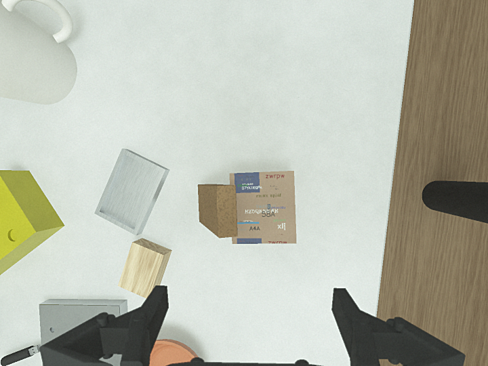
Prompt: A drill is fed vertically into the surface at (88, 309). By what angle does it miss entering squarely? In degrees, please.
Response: 0

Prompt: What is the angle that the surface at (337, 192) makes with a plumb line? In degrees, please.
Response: 90

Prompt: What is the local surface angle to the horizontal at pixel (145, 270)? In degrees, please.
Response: 0

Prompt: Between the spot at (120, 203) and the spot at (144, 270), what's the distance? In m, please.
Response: 0.081

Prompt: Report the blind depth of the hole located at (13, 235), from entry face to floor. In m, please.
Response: 0.003

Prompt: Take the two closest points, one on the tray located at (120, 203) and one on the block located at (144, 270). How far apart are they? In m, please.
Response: 0.005

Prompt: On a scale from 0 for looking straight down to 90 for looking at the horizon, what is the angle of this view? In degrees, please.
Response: 9

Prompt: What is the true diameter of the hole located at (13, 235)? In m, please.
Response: 0.014

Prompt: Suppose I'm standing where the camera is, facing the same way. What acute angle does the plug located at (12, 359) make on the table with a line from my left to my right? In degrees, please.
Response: 23

